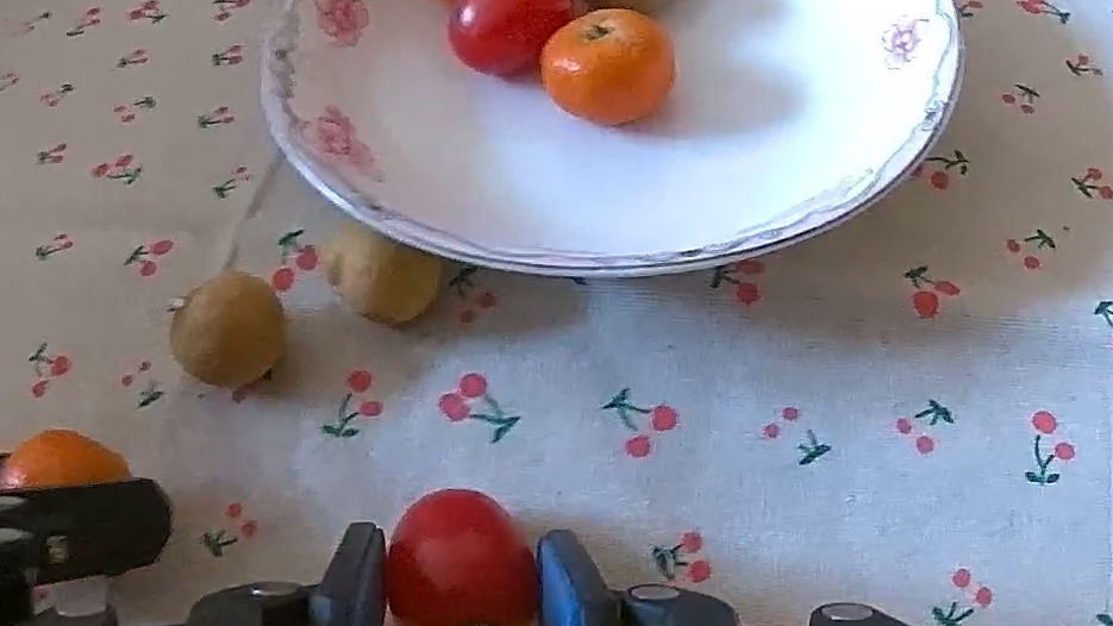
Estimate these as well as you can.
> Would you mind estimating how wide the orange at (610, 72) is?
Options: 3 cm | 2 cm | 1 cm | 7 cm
3 cm
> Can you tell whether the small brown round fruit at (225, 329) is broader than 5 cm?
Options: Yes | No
No
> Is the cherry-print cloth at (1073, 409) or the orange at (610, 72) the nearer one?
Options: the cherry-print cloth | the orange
the cherry-print cloth
